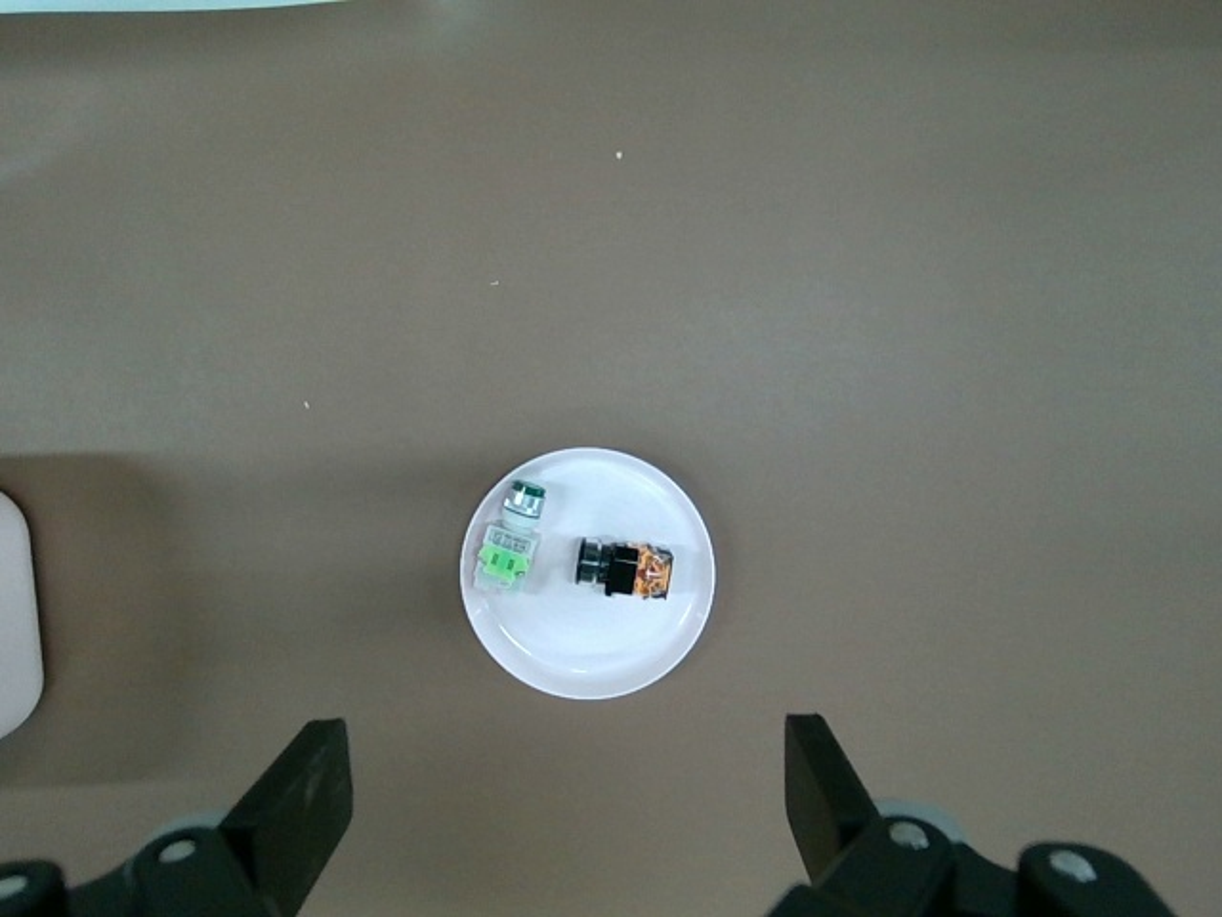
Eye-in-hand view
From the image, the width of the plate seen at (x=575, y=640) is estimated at 184 millimeters.
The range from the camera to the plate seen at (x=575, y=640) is 551 millimeters.
